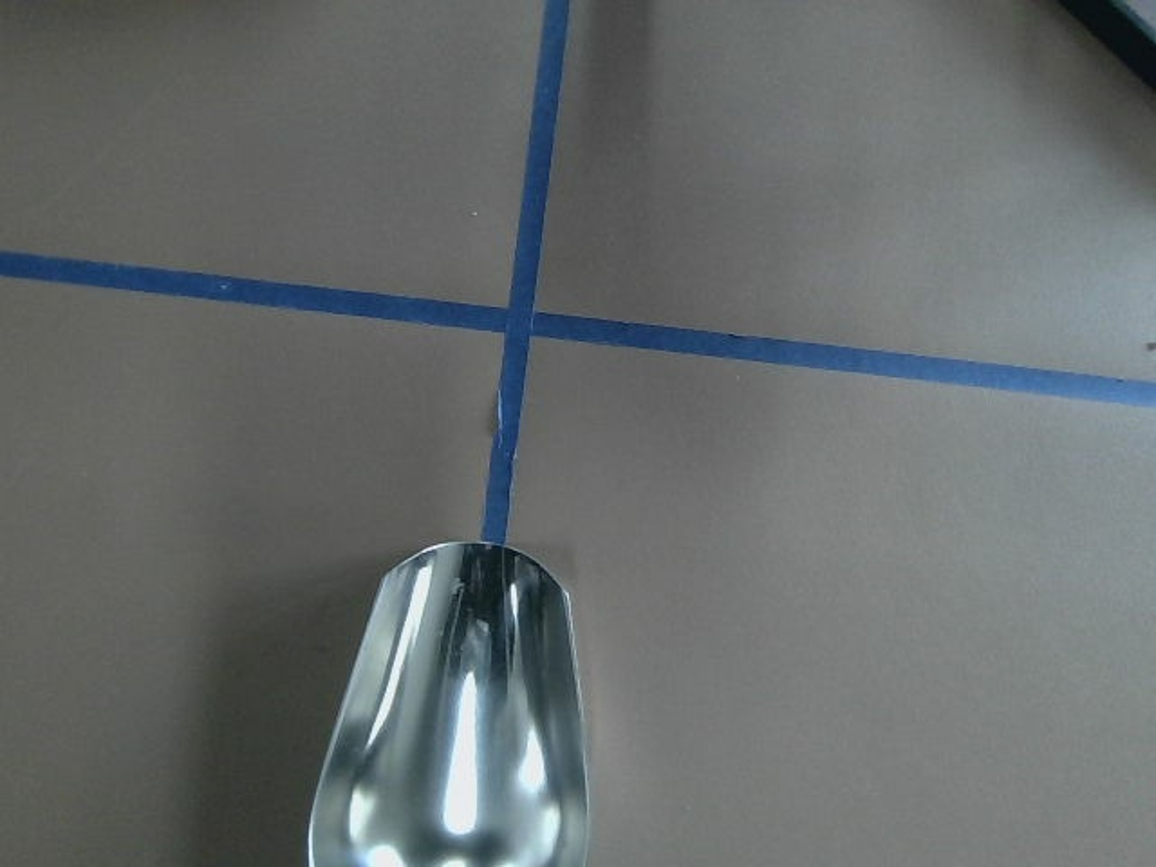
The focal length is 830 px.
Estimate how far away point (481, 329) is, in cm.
33.7
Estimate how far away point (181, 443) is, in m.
0.332
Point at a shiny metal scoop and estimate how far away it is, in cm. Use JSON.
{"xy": [456, 763], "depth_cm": 30.6}
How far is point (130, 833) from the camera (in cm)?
32.7
